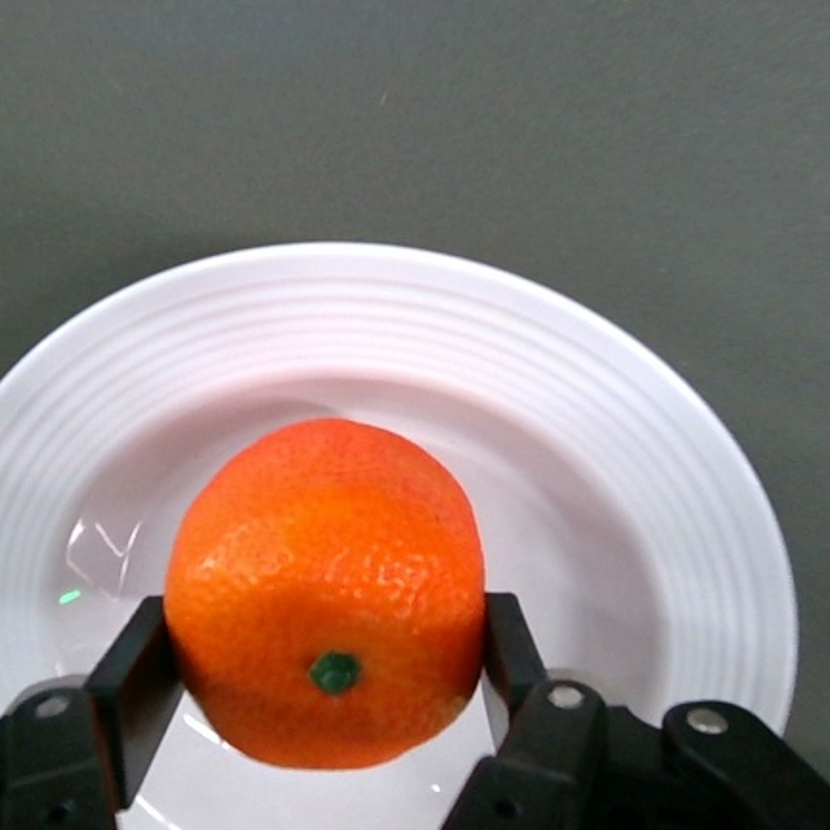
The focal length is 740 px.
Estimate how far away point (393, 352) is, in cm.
17.2
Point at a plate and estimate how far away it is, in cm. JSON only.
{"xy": [630, 528], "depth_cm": 18.3}
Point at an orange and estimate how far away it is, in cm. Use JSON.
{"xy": [324, 580], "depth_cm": 12.6}
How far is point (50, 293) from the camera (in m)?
0.197
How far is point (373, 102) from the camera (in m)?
0.178
